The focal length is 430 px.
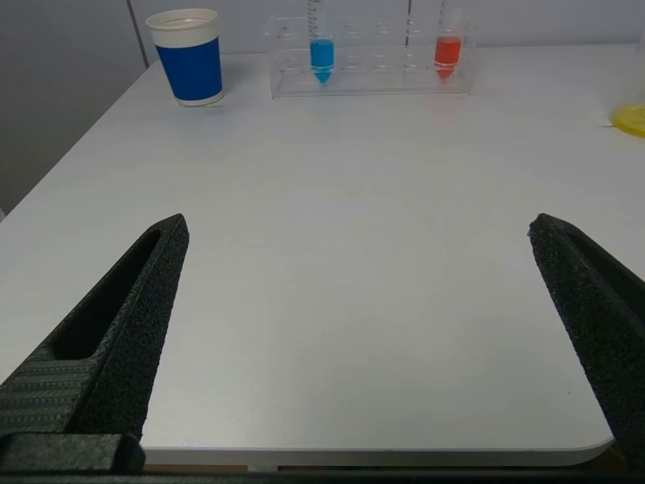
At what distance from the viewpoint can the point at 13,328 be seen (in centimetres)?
27.5

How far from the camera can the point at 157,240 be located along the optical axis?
10.6cm

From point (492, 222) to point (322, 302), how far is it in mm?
151

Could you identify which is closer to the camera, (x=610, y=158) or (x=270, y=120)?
(x=610, y=158)

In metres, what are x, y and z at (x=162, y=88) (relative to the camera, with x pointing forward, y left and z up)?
(0.578, 0.214, 0.206)

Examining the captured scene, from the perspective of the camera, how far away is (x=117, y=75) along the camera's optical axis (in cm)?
72.4

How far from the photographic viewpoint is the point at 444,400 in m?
0.224

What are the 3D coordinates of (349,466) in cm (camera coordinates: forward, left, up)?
(21.4, -1.3, -11.1)

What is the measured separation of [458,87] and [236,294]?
39.6 cm

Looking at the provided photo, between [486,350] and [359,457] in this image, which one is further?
[486,350]

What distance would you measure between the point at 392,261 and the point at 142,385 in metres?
0.232

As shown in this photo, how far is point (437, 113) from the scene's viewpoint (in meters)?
0.482

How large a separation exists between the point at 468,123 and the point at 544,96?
0.123 metres

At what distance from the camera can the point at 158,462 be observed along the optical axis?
0.718 feet

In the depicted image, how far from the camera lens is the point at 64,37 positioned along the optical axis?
26.95 inches

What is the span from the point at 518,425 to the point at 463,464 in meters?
0.033

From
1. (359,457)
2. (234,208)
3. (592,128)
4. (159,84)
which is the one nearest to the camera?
(359,457)

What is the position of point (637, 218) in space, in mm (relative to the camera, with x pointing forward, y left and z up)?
(328, -242, 18)

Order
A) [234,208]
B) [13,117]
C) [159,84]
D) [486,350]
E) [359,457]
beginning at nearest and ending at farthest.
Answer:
[359,457], [486,350], [234,208], [159,84], [13,117]

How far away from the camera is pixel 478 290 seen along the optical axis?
0.921 ft

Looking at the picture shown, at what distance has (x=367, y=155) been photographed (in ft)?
1.370

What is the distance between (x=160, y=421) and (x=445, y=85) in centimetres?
48.0

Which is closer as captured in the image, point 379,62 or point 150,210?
point 150,210
